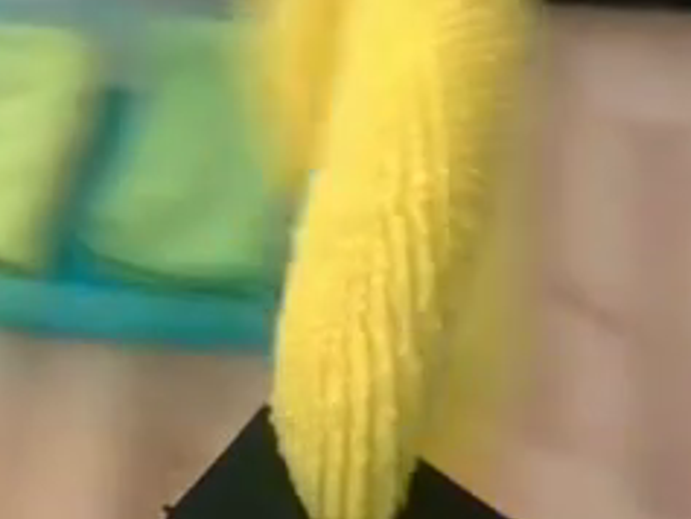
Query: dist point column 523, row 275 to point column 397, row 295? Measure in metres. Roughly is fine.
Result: Approx. 0.40 metres.
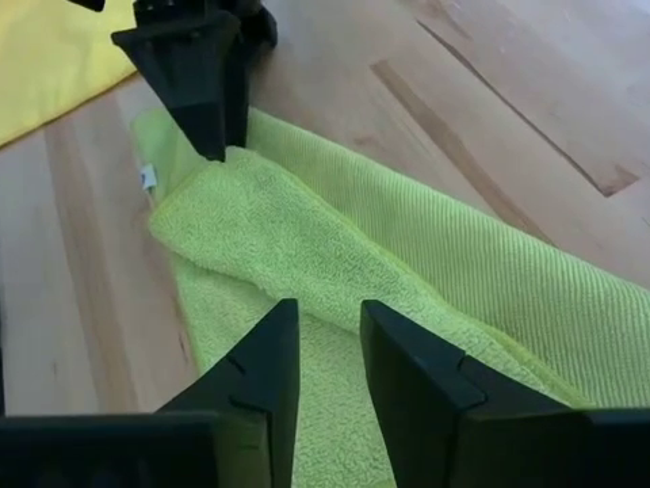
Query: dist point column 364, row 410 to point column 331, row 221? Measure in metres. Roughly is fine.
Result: Approx. 0.10 metres.
